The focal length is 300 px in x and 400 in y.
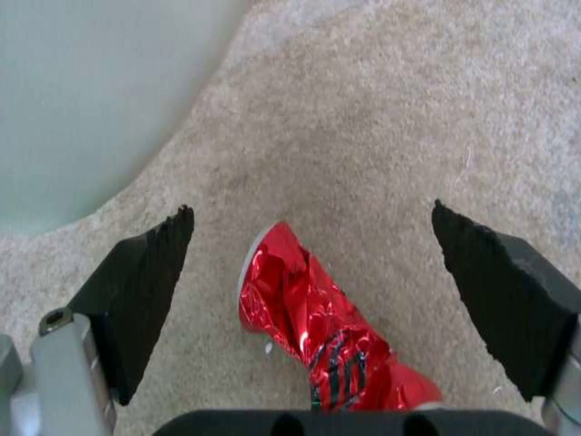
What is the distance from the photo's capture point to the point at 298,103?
0.893ft

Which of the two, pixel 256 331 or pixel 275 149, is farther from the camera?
pixel 275 149

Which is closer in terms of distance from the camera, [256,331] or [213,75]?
[256,331]

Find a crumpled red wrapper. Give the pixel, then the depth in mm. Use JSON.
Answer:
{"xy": [315, 321], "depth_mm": 160}

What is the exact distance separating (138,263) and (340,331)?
0.339 feet

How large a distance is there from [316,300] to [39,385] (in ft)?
0.402

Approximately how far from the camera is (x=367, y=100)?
0.818ft

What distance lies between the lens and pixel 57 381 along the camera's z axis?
0.061 meters

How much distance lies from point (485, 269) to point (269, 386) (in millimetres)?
145

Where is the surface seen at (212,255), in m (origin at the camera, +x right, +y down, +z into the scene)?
(-0.064, 0.022, 0.244)

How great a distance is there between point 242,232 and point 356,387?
0.135 meters

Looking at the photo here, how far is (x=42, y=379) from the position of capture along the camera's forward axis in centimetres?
6.2

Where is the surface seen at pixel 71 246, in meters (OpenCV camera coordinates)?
(-0.229, 0.021, 0.307)

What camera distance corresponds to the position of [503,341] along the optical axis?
87 millimetres

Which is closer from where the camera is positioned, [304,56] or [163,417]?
[163,417]

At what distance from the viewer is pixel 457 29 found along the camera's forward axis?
0.250 m

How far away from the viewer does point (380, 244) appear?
20.7cm

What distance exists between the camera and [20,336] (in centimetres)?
28.0
